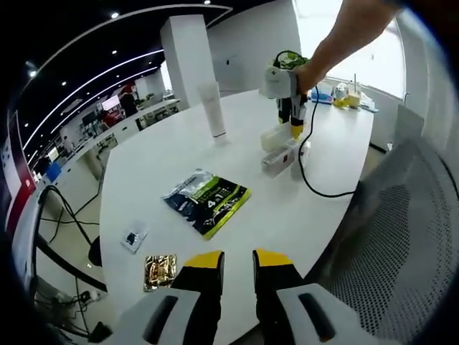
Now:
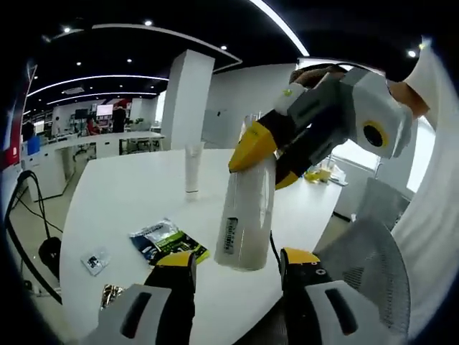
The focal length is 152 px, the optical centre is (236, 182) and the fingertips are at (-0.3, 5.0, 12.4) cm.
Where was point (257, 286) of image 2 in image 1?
[310, 216]
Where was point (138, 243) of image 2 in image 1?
[174, 202]
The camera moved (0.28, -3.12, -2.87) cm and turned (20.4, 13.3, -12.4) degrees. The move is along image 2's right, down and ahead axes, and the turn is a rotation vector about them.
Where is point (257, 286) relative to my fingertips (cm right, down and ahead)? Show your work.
In image 1: (310, 216)
Lens distortion: too large to triangulate
Estimated depth ≈ 22.1 cm
Right of the camera ≈ 3.6 cm
Down from the camera ≈ 18.4 cm
From the fingertips = (right, down, depth) − fingertips = (3.6, 18.4, 22.1) − (-0.3, 5.0, 12.4) = (3.9, 13.4, 9.7) cm
Is that point where the fingertips would close? no
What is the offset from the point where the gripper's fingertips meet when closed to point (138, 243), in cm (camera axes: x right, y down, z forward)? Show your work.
In image 1: (174, 202)
Lens distortion: too large to triangulate
Estimated depth ≈ 25.2 cm
Right of the camera ≈ -20.6 cm
Down from the camera ≈ 12.9 cm
From the fingertips = (right, down, depth) − fingertips = (-20.6, 12.9, 25.2) − (-0.3, 5.0, 12.4) = (-20.3, 7.9, 12.8) cm
Is that point where the fingertips would close? no
